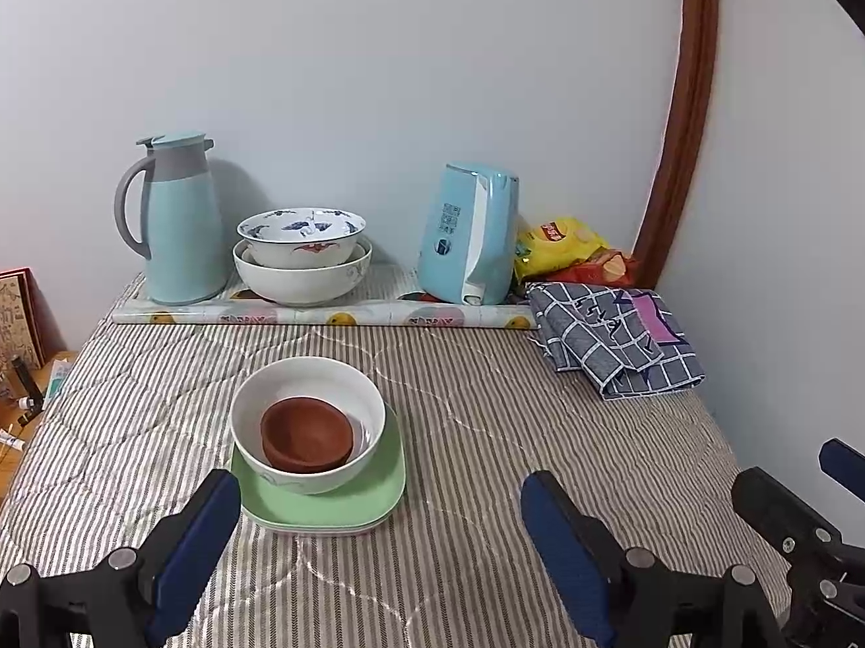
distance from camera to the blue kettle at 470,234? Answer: 51.6 centimeters, roughly.
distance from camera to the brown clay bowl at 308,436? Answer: 31.1 centimeters, roughly.
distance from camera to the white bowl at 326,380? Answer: 35.0 centimeters, roughly.
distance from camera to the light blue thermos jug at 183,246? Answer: 48.7 centimeters, roughly.
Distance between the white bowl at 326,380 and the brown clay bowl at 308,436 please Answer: 5.9 centimeters or so.
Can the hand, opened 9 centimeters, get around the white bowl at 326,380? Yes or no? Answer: No.
